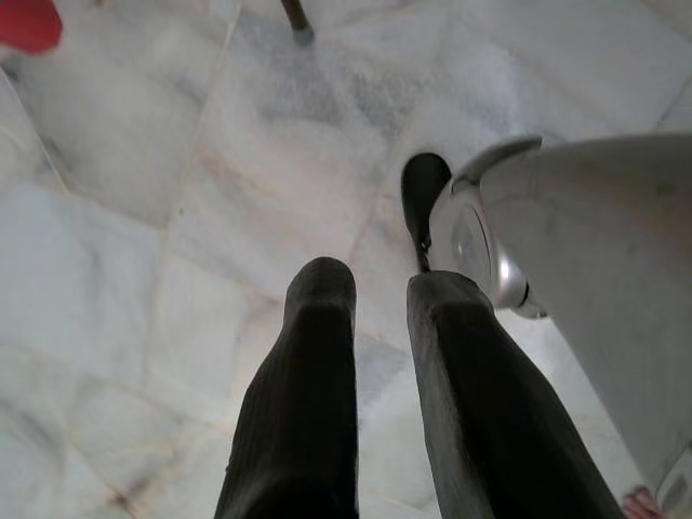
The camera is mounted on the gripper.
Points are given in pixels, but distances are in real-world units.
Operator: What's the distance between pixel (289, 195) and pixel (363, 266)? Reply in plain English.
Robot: It comes to 0.15 m.
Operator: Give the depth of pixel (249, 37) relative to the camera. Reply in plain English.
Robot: Its depth is about 0.59 m.
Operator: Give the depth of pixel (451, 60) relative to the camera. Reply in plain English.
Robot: It's about 0.57 m away.
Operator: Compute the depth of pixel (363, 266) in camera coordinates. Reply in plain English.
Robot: Approximately 0.64 m.
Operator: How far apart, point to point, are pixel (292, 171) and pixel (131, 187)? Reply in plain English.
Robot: Close to 0.25 m.
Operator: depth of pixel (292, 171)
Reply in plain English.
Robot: Its depth is about 0.62 m.
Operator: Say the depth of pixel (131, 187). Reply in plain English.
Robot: Maybe 0.65 m.
